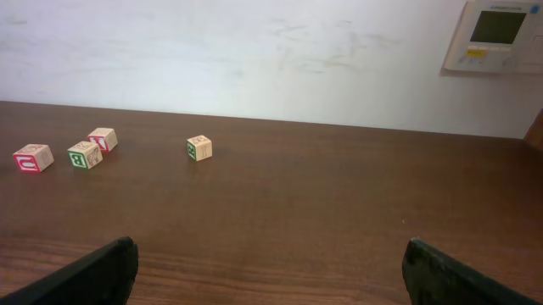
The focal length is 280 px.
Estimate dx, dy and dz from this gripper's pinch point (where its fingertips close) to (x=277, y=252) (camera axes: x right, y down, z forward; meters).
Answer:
(0.010, 0.078, 0.212)

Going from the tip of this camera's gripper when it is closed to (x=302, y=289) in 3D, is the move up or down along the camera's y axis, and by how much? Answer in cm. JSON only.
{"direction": "down", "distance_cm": 10.1}

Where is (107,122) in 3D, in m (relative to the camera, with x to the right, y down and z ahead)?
(-0.338, -0.061, 0.572)

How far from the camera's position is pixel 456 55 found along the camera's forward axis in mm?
539

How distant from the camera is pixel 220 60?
578 millimetres

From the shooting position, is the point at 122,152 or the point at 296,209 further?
the point at 122,152

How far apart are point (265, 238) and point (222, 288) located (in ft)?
0.26

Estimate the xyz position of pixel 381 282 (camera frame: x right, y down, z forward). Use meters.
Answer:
(0.115, 0.135, 0.281)

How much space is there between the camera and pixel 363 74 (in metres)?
0.58

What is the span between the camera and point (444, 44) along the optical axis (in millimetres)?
538

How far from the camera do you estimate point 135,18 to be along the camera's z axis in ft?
1.79

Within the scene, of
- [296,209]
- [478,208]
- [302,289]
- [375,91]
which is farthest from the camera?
[375,91]

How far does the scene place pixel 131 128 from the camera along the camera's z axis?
21.86 inches

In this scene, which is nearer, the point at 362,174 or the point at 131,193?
the point at 131,193

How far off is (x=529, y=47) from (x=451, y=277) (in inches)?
26.60

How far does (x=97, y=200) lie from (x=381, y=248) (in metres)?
0.37

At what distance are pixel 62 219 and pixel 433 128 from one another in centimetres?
70.8

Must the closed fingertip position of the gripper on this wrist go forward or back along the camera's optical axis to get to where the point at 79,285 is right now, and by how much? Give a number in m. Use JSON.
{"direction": "back", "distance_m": 0.028}

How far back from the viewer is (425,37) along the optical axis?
0.53 meters

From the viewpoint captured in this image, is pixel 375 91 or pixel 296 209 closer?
pixel 296 209

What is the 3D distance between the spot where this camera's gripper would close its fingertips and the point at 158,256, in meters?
0.24

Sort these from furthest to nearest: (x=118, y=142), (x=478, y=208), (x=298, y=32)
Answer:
(x=298, y=32)
(x=118, y=142)
(x=478, y=208)

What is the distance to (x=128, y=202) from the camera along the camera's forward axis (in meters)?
0.36

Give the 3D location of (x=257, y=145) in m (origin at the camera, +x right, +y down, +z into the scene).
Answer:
(-0.022, -0.012, 0.526)

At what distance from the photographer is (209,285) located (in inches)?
10.48

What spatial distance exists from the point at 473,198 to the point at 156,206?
18.35 inches

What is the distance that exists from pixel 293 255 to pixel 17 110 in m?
0.68
